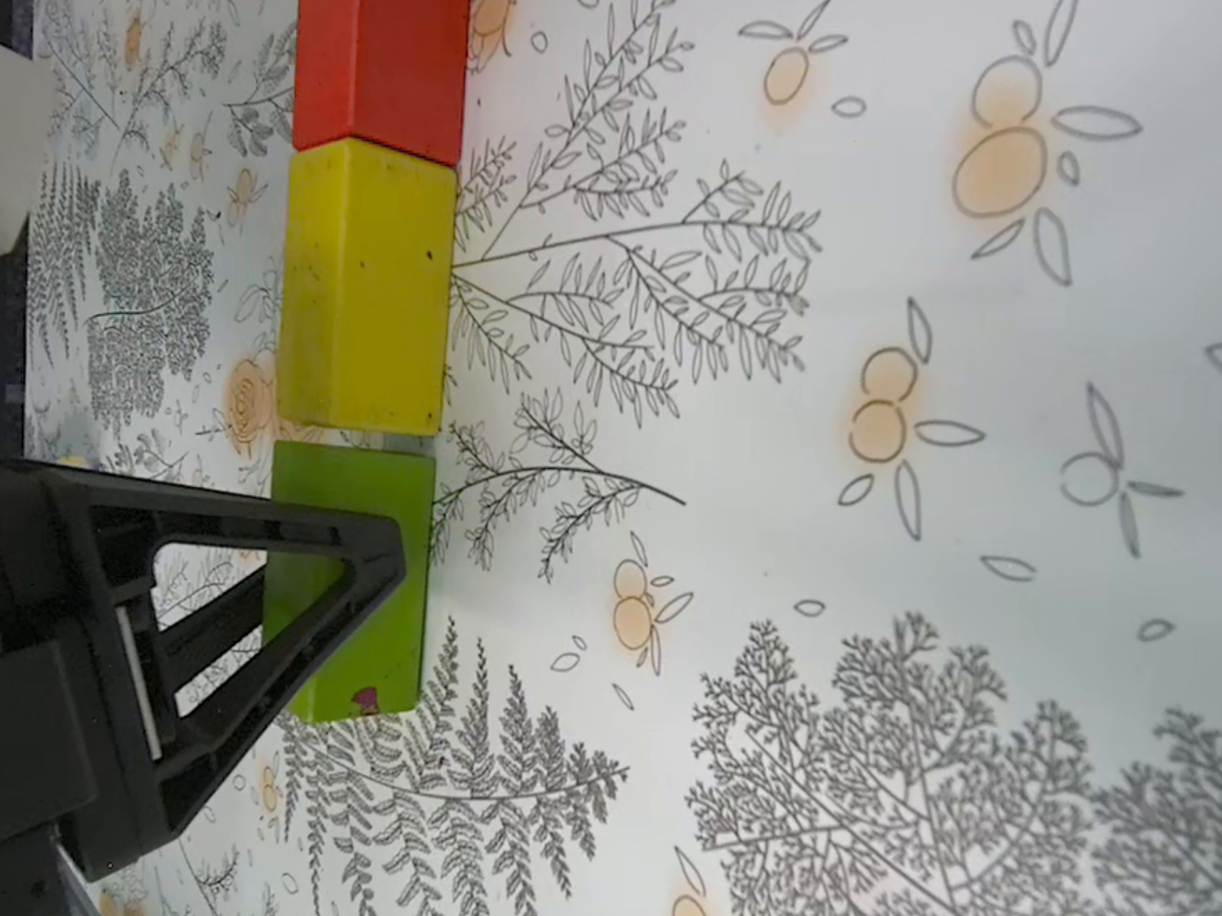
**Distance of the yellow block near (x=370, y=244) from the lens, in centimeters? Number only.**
21.1

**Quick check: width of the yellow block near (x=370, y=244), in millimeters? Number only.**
39

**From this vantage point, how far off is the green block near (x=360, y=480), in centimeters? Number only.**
22.1

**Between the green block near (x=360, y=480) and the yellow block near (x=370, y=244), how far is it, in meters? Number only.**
0.051

